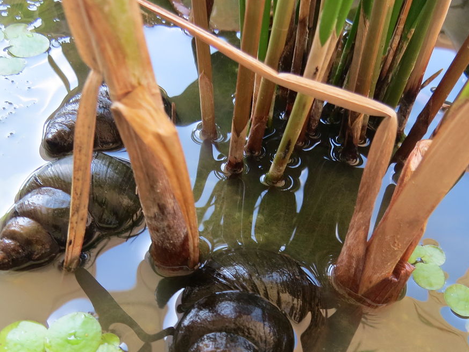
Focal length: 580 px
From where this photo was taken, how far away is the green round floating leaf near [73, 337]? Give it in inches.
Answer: 5.4 inches
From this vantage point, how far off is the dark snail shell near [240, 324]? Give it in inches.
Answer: 5.2 inches
